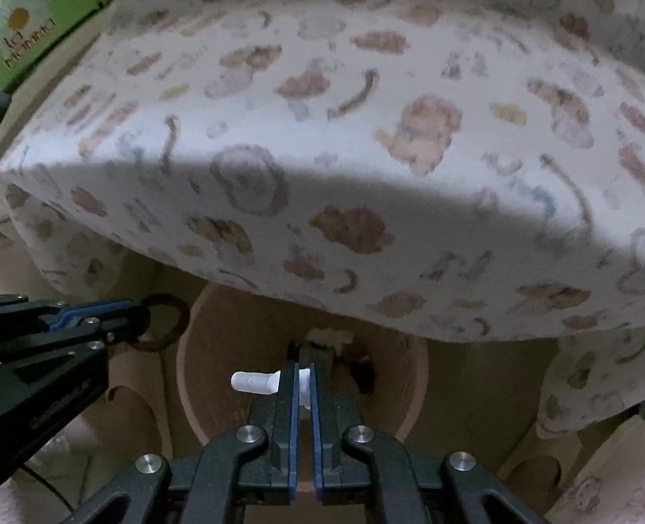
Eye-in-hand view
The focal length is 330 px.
the point at x=553, y=444 camera distance	329 mm
camera depth of the point at x=529, y=171	100 mm
Euclidean the point at x=371, y=210–the point at x=447, y=429	448 mm
the point at x=192, y=360 camera range	306 mm
depth to the point at x=510, y=271	117 mm
the point at x=138, y=209 depth value	162 mm
